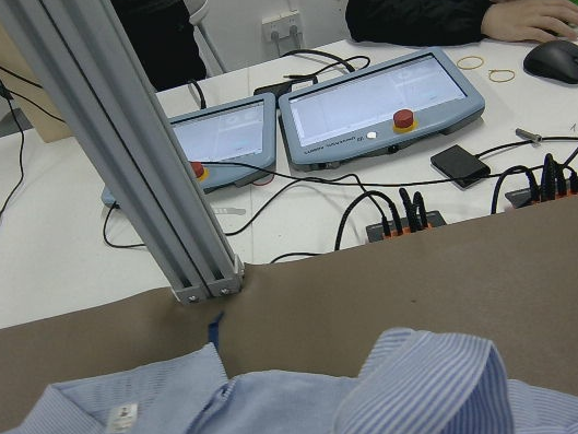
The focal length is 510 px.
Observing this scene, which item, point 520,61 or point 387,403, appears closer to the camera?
point 387,403

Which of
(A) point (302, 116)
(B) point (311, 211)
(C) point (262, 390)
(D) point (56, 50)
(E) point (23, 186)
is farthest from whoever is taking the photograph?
(E) point (23, 186)

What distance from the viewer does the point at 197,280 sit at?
481mm

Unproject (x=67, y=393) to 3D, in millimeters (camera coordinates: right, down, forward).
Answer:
(-201, 159, 458)

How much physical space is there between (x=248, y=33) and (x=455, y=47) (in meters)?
1.50

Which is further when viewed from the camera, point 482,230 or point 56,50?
point 482,230

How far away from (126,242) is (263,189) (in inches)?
8.94

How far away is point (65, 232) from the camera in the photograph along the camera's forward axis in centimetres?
83.7

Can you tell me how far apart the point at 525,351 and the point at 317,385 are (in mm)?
162

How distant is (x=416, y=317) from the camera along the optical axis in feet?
1.41

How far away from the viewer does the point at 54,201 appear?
91.5 centimetres

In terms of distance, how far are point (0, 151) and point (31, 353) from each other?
0.77 meters

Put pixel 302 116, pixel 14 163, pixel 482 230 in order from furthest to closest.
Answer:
pixel 14 163 > pixel 302 116 > pixel 482 230

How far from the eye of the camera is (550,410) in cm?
33.8

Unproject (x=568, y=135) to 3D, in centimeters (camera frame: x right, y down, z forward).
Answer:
(38.6, -11.3, 69.6)

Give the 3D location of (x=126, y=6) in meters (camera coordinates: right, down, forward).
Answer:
(-0.405, -0.525, 1.256)

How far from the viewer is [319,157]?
75.3 cm

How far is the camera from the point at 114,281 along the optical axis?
721mm

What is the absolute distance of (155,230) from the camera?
436 millimetres

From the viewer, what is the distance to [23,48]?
321 mm

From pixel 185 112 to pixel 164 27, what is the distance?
1.415ft

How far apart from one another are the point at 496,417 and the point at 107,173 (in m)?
0.32

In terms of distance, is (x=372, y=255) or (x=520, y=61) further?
(x=520, y=61)
